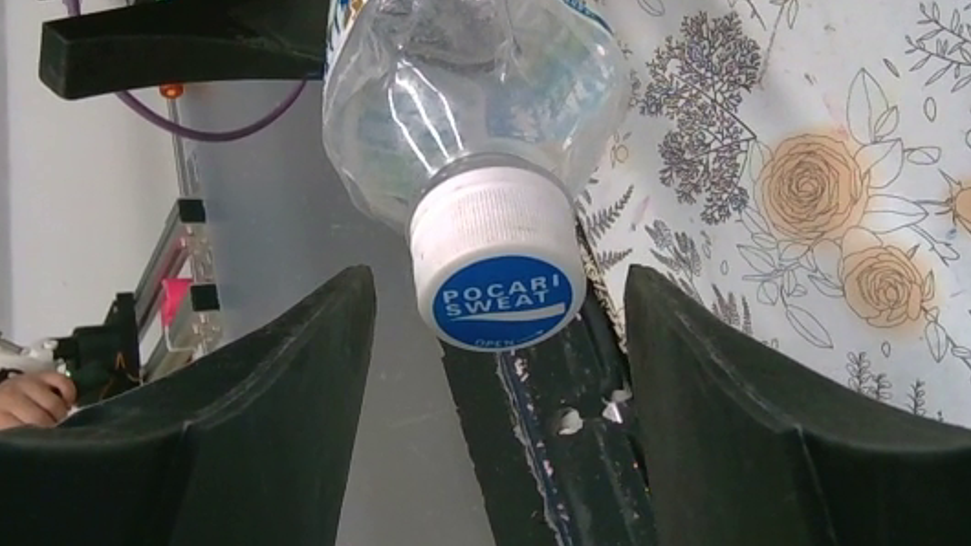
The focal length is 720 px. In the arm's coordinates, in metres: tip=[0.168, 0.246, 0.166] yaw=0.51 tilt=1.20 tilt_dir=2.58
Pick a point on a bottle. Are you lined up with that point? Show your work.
Bottle: at (475, 92)
Spot straight below the gripper: (846, 268)
Offset right in the image ≈ 0.005 m (as if seen from straight overhead; perspective puts the point's pixel left of the landing spot)
Offset up in the image ≈ 0.037 m
Image right, in the arm's axes = (cos(yaw), sin(yaw)) = (cos(0.51), sin(0.51)) = (0.873, 0.488)
Image up, in the arm's axes = (-sin(yaw), cos(yaw)) = (-0.488, 0.873)
Move = offset right * image right + offset up * image up = 0.005 * (0.873, 0.488) + 0.037 * (-0.488, 0.873) = (-0.014, 0.035) m
Goal = tip + move = (0.168, 0.246) + (-0.014, 0.035) = (0.154, 0.281) m
Length of the move = sqrt((-0.014)^2 + 0.035^2) = 0.038 m
Lined up (within 0.02 m)? 0.038 >= 0.02, so no
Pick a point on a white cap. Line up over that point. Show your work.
White cap: at (491, 233)
Spot straight below the gripper: (846, 268)
Offset right in the image ≈ 0.023 m (as if seen from straight overhead; perspective puts the point's pixel left of the landing spot)
Offset up in the image ≈ 0.009 m
Image right, in the arm's axes = (cos(yaw), sin(yaw)) = (cos(0.51), sin(0.51)) = (0.873, 0.488)
Image up, in the arm's axes = (-sin(yaw), cos(yaw)) = (-0.488, 0.873)
Move = offset right * image right + offset up * image up = 0.023 * (0.873, 0.488) + 0.009 * (-0.488, 0.873) = (0.016, 0.019) m
Goal = tip + move = (0.168, 0.246) + (0.016, 0.019) = (0.184, 0.265) m
Length of the move = sqrt(0.016^2 + 0.019^2) = 0.025 m
Lined up already (within 0.02 m)? 0.025 >= 0.02, so no
